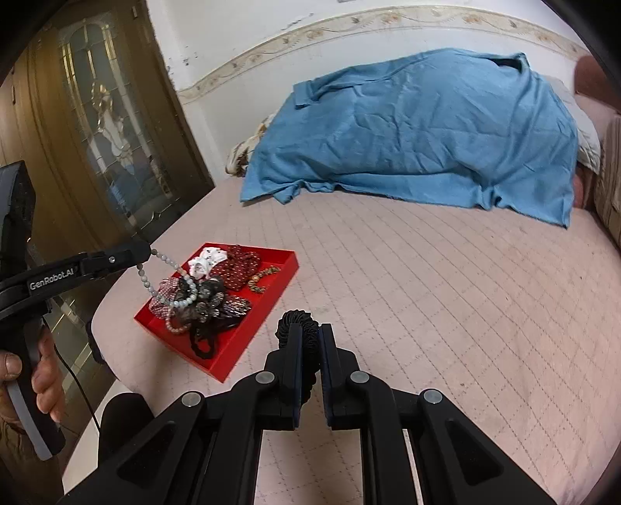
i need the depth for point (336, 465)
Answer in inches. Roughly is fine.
Point (336, 465) sits about 7 inches away.

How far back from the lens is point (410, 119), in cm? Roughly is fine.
The camera is 44 centimeters from point (410, 119).

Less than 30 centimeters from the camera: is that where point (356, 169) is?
No

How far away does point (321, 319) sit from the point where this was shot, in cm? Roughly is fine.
32 centimeters from the camera.

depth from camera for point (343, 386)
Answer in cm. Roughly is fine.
That's 7 centimeters.

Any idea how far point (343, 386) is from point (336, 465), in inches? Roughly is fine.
They're about 7 inches apart.

